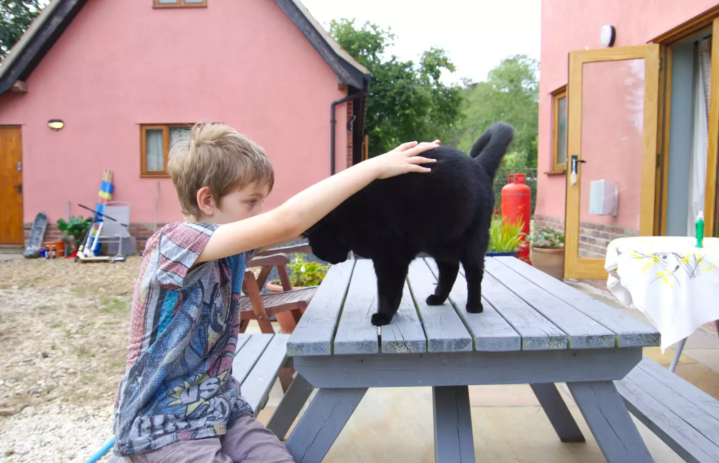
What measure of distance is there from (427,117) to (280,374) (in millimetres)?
15302

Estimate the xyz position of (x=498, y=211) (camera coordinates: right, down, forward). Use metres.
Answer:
(2.17, -0.31, 7.57)

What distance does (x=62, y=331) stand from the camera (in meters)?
3.57

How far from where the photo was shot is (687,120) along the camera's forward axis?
4.31 meters

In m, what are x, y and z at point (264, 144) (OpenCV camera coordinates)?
(-1.53, -1.40, 7.87)

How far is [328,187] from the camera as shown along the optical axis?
1114 millimetres

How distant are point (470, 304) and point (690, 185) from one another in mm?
4047

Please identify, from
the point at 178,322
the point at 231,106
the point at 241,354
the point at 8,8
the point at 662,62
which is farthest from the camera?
the point at 8,8

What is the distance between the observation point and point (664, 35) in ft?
13.2

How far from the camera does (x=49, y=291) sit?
503 centimetres

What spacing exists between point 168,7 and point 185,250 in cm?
826

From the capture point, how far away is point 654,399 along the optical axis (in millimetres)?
1504

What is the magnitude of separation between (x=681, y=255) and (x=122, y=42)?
8.55m

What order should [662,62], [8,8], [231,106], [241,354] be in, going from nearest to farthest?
[241,354] < [662,62] < [231,106] < [8,8]

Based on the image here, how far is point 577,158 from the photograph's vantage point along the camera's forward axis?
181 inches

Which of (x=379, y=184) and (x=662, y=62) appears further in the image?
(x=662, y=62)

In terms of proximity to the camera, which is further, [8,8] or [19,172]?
[8,8]

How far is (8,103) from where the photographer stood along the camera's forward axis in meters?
8.08

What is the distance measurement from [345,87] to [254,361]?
21.4ft

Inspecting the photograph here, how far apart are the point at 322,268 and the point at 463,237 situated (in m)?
2.62

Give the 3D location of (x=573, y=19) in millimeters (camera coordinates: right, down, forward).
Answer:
(2517, -2496, 5730)

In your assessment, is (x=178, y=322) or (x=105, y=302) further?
(x=105, y=302)

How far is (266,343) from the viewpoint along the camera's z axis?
83.8 inches
